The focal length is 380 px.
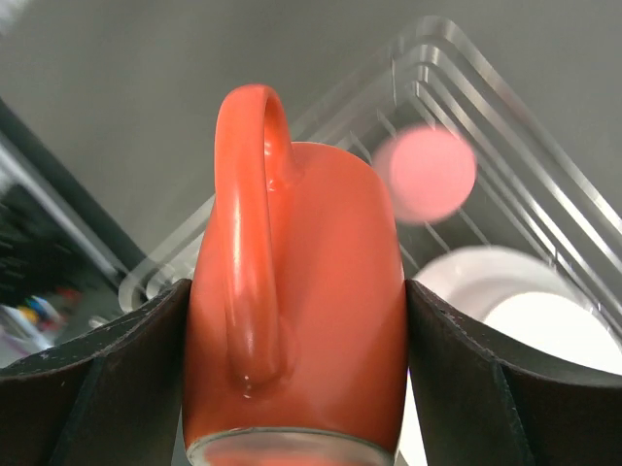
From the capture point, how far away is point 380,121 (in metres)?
0.371

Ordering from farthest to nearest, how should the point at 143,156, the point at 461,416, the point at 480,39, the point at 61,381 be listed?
the point at 143,156, the point at 480,39, the point at 461,416, the point at 61,381

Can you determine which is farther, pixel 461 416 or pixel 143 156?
pixel 143 156

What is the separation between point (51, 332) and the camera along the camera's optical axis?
43.2cm

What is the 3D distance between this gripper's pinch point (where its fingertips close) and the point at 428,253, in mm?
253

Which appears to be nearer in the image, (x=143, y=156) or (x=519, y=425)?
(x=519, y=425)

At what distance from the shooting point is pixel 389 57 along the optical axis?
366 millimetres

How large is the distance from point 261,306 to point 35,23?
50.5 centimetres

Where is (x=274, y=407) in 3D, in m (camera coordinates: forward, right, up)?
(0.089, -0.009, -0.040)

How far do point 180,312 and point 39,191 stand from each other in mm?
410

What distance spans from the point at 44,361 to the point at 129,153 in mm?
384

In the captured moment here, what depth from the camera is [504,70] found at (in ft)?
1.156

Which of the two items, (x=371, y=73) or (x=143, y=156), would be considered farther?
(x=143, y=156)

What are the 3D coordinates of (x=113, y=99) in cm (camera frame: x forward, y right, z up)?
(40.9, -21.4, 14.8)

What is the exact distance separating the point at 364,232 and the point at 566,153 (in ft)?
1.062

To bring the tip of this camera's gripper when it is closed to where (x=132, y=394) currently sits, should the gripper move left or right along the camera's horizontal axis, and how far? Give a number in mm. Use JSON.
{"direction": "left", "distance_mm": 37}

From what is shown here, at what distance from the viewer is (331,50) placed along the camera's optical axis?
1.223 ft

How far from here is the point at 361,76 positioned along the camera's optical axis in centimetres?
37.1

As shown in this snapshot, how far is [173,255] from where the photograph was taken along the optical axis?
41.1 cm

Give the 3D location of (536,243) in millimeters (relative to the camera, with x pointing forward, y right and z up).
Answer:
(358, 214, -7)

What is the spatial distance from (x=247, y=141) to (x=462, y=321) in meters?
0.074

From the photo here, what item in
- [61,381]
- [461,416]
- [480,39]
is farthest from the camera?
[480,39]

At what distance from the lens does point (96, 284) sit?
1.371 ft

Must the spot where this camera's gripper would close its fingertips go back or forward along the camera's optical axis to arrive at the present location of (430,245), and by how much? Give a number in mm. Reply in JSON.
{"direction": "forward", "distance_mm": 223}

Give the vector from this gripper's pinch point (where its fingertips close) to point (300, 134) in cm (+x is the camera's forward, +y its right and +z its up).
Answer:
(23.4, -0.6, 12.2)

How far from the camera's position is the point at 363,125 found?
1.226 ft

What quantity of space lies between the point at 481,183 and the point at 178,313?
1.071ft
